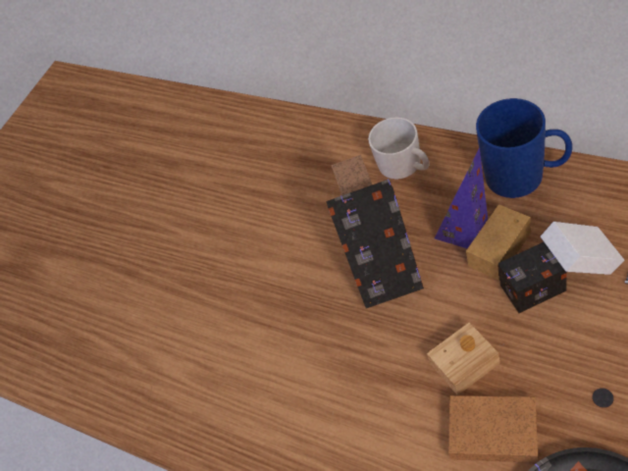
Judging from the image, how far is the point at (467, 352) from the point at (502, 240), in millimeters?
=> 174
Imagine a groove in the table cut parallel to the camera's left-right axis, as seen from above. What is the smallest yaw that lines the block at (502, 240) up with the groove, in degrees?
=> 53
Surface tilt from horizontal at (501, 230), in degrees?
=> 0
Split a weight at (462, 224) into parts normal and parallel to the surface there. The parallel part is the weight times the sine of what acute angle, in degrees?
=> 90
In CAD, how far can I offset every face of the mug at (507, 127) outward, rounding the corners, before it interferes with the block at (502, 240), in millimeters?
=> 40
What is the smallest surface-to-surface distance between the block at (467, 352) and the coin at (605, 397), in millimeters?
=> 120
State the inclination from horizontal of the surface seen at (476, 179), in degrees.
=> 90
